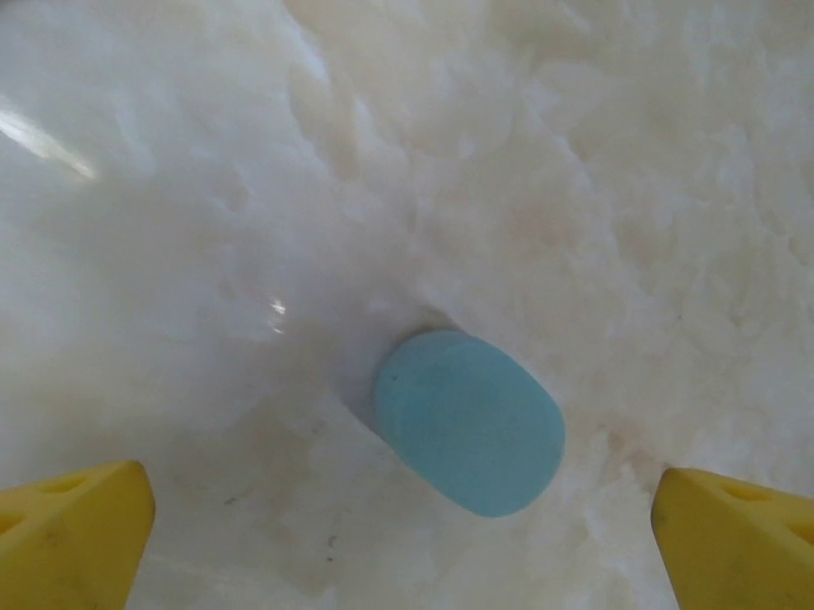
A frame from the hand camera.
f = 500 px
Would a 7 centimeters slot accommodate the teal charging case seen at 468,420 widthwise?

yes

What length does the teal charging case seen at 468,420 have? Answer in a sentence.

A ruler laid along the teal charging case seen at 468,420 would read about 6.1 centimeters.

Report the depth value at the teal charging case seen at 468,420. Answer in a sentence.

The distance between the lens and the teal charging case seen at 468,420 is 13.1 centimeters.

